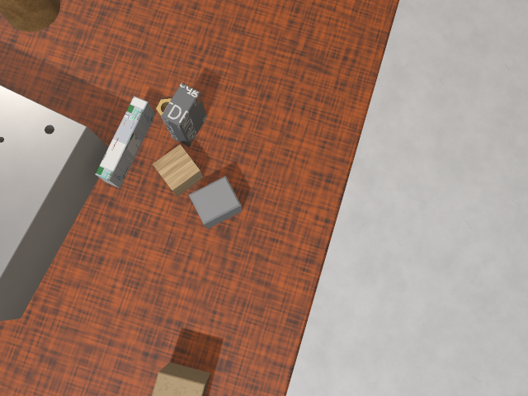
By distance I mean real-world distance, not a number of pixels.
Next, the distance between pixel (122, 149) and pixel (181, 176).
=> 5.1 centimetres.
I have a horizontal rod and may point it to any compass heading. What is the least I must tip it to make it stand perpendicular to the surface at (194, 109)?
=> 1 degree.
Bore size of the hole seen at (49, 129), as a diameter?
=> 0.7 centimetres.
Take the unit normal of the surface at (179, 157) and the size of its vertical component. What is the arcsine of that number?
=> 90 degrees.
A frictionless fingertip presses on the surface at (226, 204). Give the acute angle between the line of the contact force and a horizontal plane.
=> 90 degrees.
